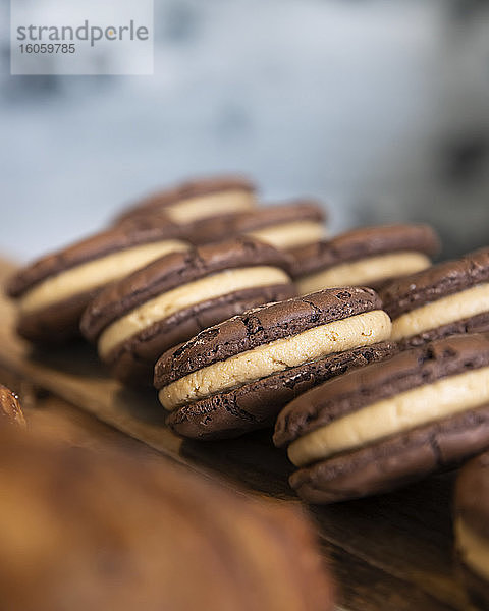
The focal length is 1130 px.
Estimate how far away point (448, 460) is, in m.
0.240
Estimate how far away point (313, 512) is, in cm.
26.9
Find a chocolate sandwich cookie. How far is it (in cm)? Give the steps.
Pixel: (267, 360)
Edges: (163, 405), (383, 312)
Apparent size = √((383 − 163)² + (405 − 312)²) = 239 px
Actual size ≈ 5.7 cm
Distance = focal length × actual size ÷ apparent size = 1130 × 5.7 ÷ 239 = 26.9 cm
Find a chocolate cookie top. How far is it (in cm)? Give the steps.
Pixel: (263, 330)
Edges: (155, 369), (373, 291)
Apparent size = √((373 − 155)² + (369 − 291)²) = 232 px
Actual size ≈ 5.6 cm
Distance = focal length × actual size ÷ apparent size = 1130 × 5.6 ÷ 232 = 27.3 cm
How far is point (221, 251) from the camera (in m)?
0.308
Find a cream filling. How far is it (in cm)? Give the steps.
Pixel: (277, 356)
Edges: (161, 397), (389, 320)
Apparent size = √((389 − 161)² + (397 − 320)²) = 241 px
Actual size ≈ 5.8 cm
Distance = focal length × actual size ÷ apparent size = 1130 × 5.8 ÷ 241 = 27.2 cm
